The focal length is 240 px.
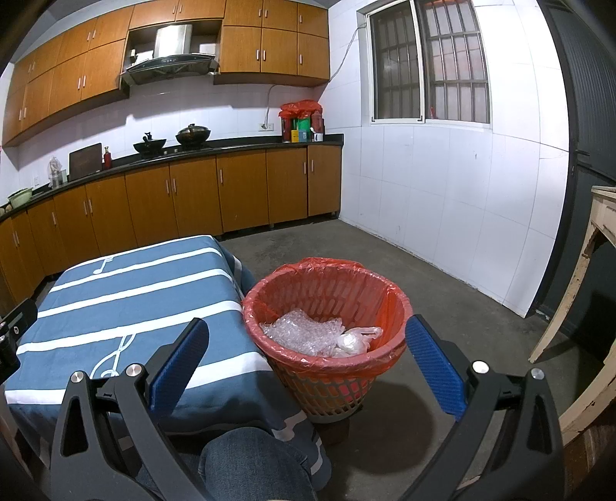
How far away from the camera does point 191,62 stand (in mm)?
1298

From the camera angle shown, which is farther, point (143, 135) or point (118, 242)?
point (143, 135)

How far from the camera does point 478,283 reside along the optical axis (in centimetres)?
117.3

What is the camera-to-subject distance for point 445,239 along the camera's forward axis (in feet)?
4.449

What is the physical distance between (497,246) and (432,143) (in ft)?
2.468

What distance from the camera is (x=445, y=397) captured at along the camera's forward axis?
6.6 centimetres

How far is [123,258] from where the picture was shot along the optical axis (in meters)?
0.531

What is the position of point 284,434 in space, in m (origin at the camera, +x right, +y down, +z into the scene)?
(-0.033, 0.260, 0.263)

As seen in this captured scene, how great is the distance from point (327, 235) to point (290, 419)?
1.751 metres

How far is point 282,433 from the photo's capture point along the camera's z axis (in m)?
0.261

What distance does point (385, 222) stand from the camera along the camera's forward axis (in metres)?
1.829

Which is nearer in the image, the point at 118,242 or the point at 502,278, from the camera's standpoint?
the point at 502,278

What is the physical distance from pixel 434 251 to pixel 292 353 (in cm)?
147.6

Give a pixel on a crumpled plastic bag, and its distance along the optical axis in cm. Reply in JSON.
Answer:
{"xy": [356, 339], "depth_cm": 38.9}

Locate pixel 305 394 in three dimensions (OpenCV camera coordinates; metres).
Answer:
(-0.004, 0.224, 0.323)

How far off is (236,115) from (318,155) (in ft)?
3.087

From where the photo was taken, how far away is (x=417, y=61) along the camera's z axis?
4.158 ft

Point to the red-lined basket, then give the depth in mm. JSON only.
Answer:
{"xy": [270, 305], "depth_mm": 429}

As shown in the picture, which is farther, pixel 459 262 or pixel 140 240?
pixel 140 240
